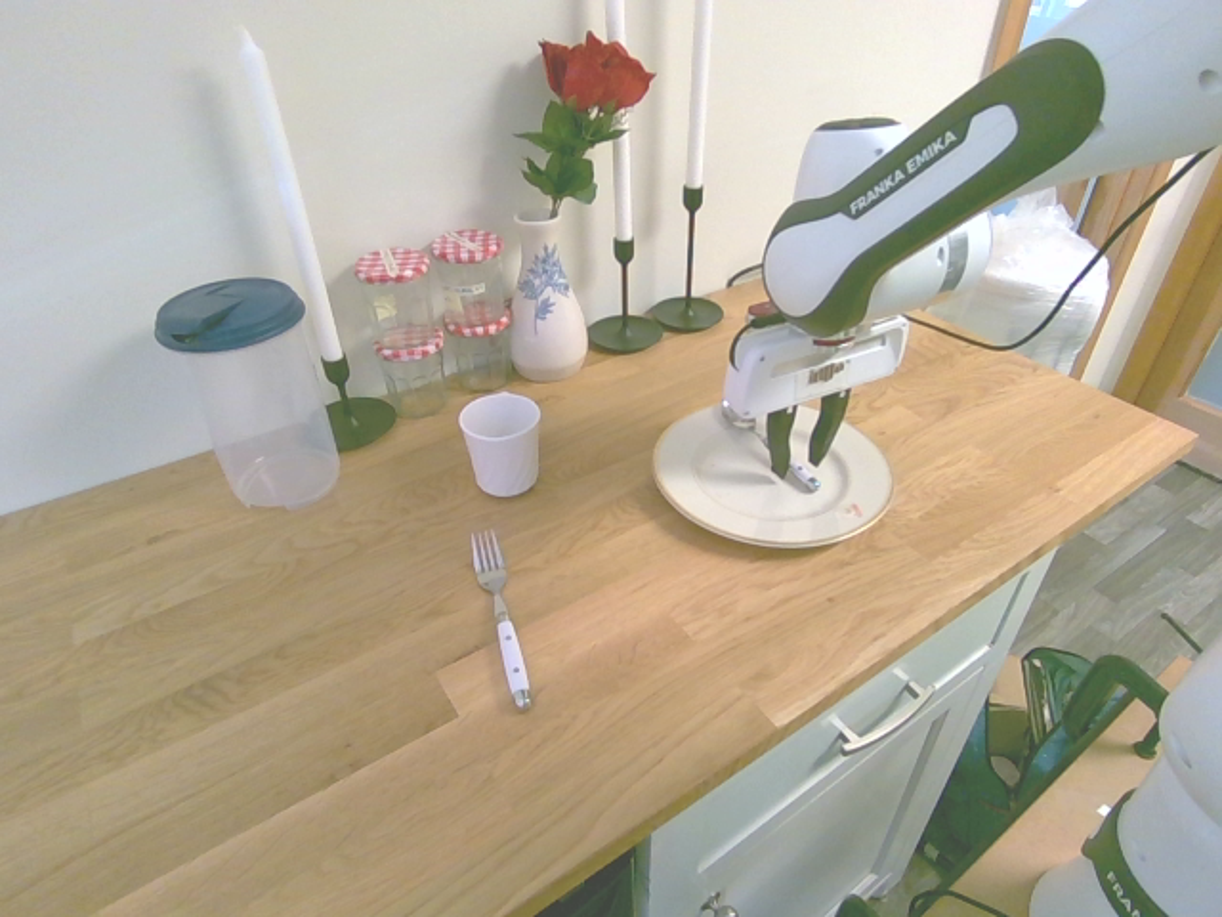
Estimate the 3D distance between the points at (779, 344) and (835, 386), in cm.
9.7
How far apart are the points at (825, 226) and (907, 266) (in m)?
0.069
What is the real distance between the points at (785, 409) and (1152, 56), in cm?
41.1
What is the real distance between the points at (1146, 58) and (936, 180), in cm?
10.5
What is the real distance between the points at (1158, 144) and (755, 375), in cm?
34.3
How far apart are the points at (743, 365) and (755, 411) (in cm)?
5.0
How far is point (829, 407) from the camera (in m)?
0.758
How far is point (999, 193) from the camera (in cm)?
41.3
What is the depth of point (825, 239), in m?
0.502
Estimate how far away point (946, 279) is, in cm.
54.6
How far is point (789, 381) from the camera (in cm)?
70.0
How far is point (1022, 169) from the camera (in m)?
0.395
